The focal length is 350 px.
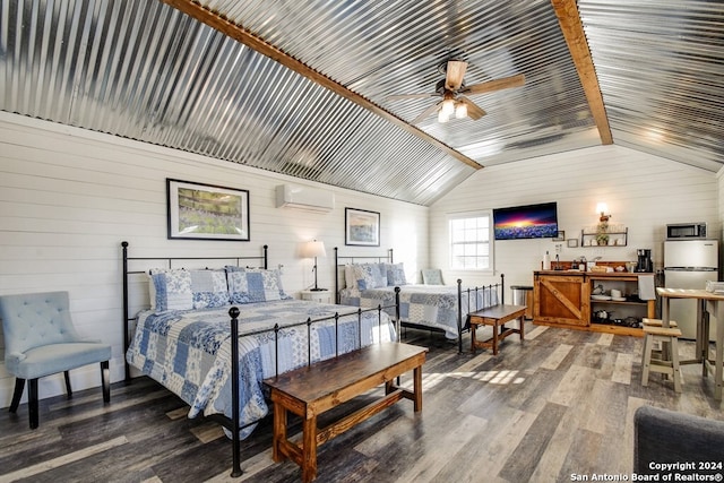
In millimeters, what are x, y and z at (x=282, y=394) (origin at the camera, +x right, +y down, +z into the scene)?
(-507, 970, 2197)

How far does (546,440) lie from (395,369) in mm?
1175

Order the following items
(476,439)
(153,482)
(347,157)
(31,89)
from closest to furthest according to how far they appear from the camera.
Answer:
(153,482) → (476,439) → (31,89) → (347,157)

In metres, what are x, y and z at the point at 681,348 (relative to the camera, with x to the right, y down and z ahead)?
(4.37, 1.47, 4.73)

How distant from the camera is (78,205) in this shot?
3492 mm

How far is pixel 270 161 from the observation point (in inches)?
197

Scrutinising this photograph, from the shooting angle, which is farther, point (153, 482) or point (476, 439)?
point (476, 439)

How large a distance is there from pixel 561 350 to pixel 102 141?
609 centimetres

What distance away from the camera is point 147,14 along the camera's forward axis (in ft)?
8.81

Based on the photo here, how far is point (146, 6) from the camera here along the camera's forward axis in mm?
2627

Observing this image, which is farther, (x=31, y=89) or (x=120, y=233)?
(x=120, y=233)

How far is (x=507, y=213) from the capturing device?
7.10 metres

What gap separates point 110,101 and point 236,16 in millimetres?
1608

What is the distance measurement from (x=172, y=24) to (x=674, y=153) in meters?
6.61

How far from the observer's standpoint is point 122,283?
374 cm

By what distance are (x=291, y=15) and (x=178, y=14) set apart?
34.9 inches

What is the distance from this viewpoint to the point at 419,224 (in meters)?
8.11

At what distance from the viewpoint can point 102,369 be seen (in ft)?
10.4

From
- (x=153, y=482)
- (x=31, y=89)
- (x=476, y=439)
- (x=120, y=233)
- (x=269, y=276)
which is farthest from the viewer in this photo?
(x=269, y=276)

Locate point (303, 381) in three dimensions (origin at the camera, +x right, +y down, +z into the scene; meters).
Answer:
(-0.40, 0.95, 2.35)

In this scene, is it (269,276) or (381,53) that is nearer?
(381,53)

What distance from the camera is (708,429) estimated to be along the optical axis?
0.95m

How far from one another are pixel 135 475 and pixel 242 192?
3.43m
